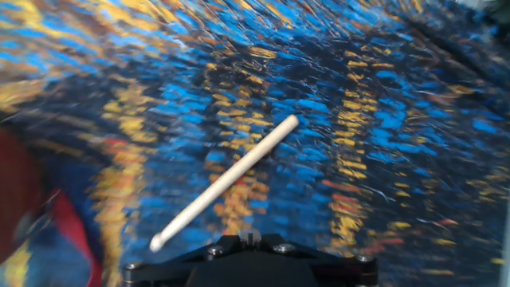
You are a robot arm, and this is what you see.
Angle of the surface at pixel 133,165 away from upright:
90°
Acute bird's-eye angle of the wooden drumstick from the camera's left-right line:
42°
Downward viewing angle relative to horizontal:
86°
